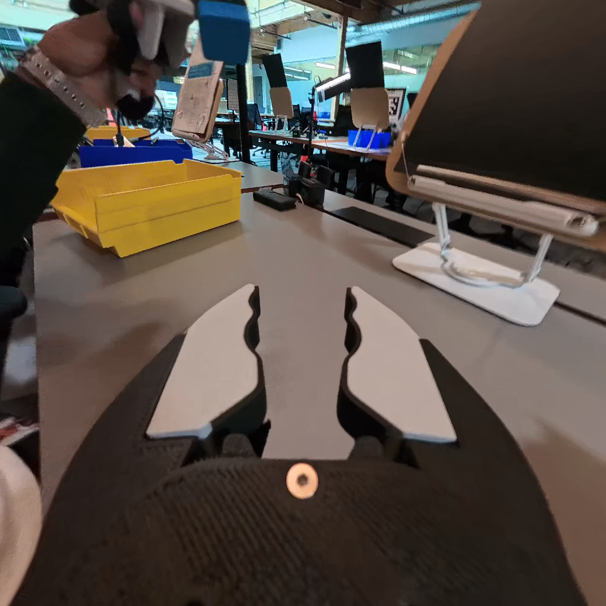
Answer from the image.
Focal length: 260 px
Tell me the distance between the camera and the stand at 476,284. Report lengths in mm. 409 millimeters
In terms of distance from the camera, by what margin does the yellow bin at 145,204 exceed the blue-and-black block at 224,34 (mm)? 154 millimeters
From the viewpoint of this shot, is the point at 543,30 under 100 millimeters away? no
What's the depth of the table at 295,261 in this frame (mm)? 456 millimeters
